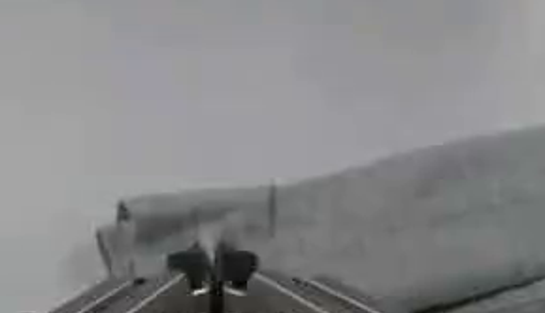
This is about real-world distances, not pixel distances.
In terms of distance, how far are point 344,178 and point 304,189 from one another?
0.023m

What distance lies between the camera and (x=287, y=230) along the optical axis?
0.275 m

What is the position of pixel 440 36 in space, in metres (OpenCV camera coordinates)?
(0.125, -0.092, 0.492)

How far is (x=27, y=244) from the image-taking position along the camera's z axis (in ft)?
0.795

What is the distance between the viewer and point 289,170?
312 millimetres

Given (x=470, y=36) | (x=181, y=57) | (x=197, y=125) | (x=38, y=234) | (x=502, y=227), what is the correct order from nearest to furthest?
(x=38, y=234) < (x=502, y=227) < (x=197, y=125) < (x=181, y=57) < (x=470, y=36)

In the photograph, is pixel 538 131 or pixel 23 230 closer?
pixel 23 230

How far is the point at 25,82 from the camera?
357 mm

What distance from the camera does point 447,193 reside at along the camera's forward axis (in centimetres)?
31.3

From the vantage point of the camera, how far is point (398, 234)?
0.925ft

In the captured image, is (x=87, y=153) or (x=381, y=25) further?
(x=381, y=25)

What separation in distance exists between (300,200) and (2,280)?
0.433 feet

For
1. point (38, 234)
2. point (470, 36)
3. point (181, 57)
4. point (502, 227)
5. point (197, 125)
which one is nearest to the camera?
point (38, 234)

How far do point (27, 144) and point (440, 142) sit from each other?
0.218 meters

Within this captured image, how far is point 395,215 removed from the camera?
0.294 m

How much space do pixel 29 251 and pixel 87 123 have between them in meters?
0.104

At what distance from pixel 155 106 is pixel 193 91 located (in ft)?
0.100

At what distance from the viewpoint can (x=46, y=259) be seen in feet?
0.777

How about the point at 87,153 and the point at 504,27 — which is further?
the point at 504,27

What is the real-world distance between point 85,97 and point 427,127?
0.641 ft

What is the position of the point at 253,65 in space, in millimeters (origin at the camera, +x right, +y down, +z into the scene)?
(-13, -61, 413)

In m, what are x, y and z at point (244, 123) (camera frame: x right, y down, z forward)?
(-0.016, -0.019, 0.346)

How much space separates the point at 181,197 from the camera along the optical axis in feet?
0.891
